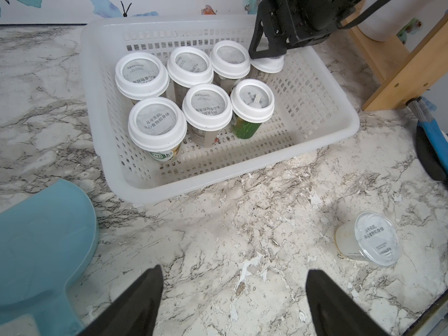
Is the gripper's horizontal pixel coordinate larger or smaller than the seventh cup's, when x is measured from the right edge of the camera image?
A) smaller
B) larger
B
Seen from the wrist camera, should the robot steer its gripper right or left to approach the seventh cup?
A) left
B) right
B
